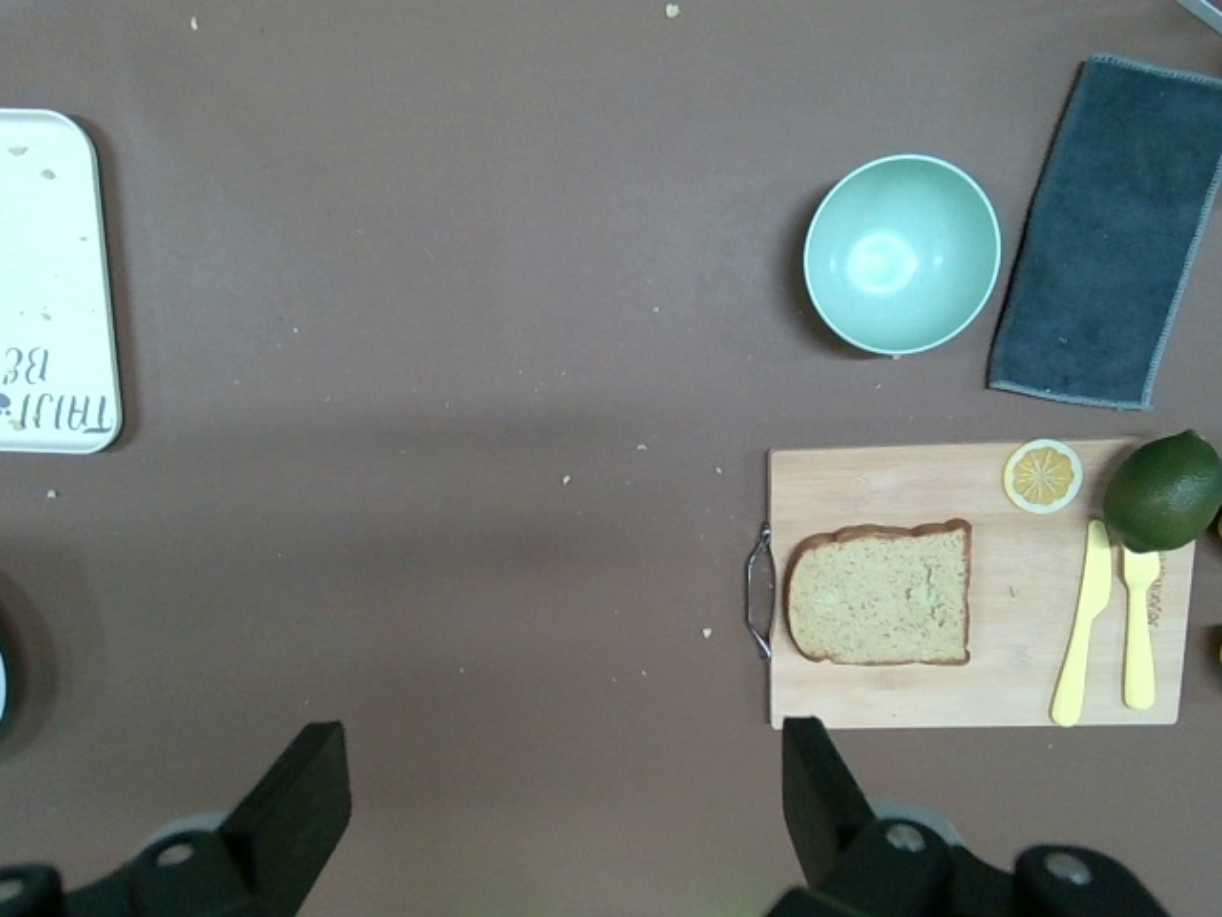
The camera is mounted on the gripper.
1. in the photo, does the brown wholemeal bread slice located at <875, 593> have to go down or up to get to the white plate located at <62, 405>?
up
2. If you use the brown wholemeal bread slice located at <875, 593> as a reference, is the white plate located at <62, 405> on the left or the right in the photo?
left
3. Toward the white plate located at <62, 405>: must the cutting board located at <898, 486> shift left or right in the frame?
left
